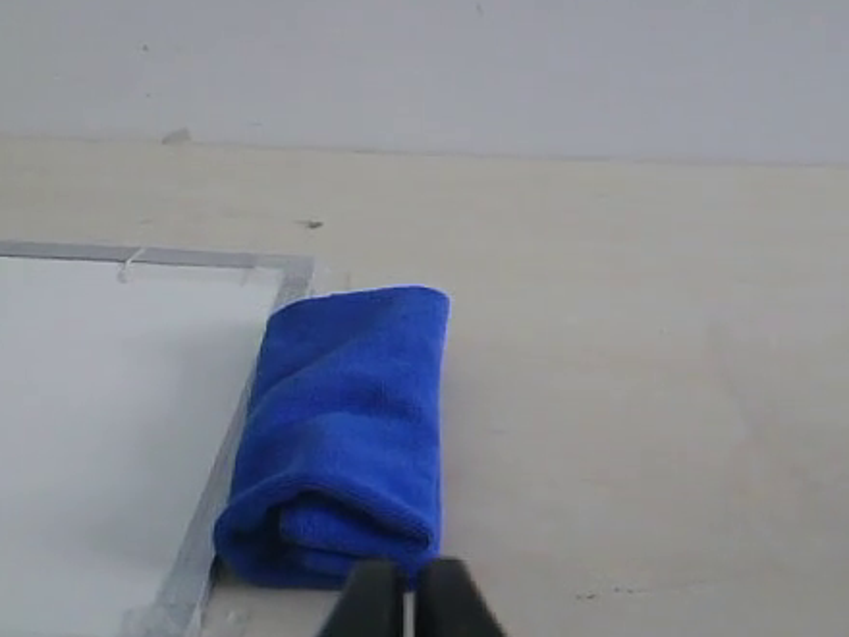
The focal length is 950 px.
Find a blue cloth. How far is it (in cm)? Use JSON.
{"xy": [336, 479], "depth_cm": 33.3}
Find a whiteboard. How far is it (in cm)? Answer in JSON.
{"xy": [24, 410], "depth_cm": 43.1}
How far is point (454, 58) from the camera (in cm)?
61.8
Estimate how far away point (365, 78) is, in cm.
62.9
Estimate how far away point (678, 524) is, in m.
0.379
